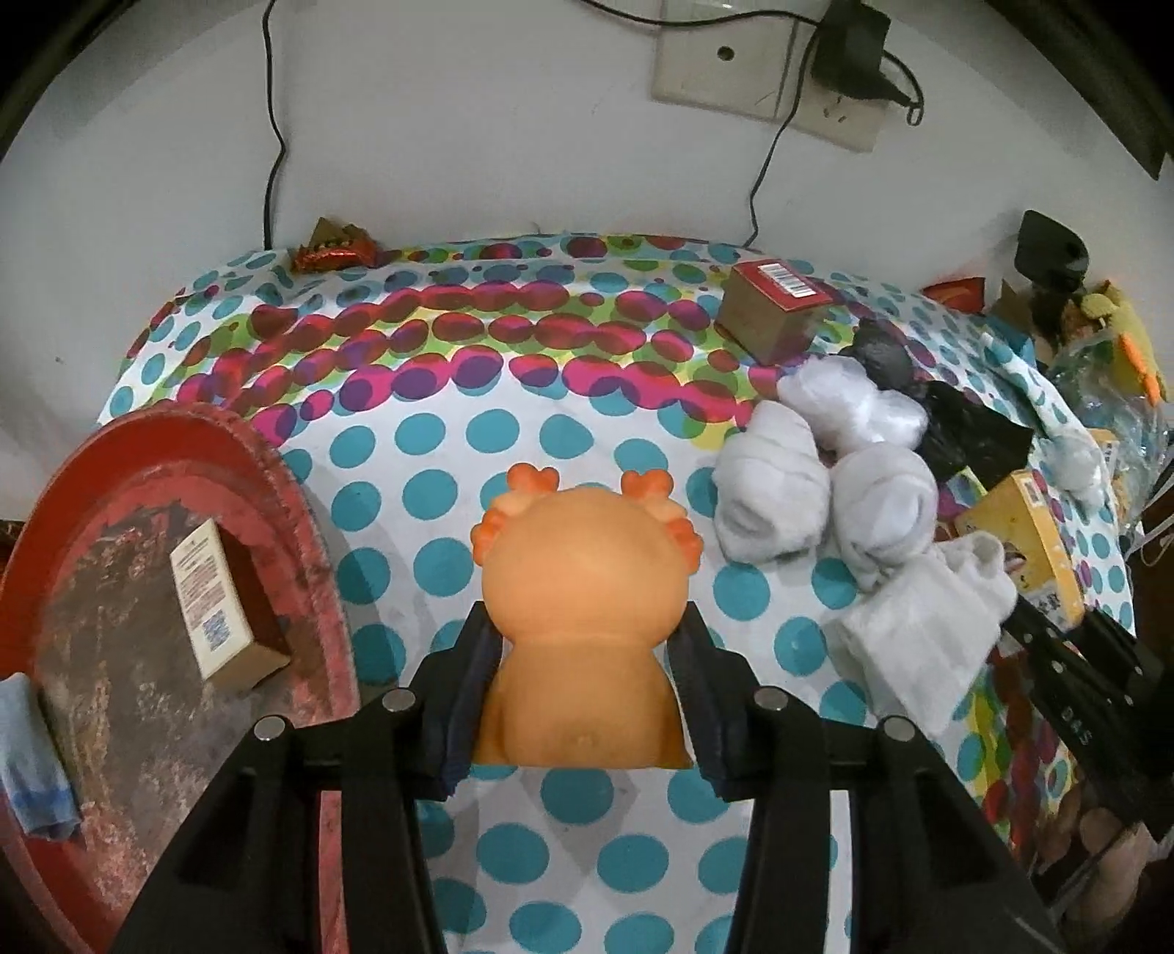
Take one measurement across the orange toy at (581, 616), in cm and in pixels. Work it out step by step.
Real size ≈ 4.4 cm
Endpoints: (488, 612), (678, 622)
Size in the image = √((678 − 488)² + (622 − 612)²) = 190 px
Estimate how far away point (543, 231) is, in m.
0.296
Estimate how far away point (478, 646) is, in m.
0.093
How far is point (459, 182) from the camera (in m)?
0.252
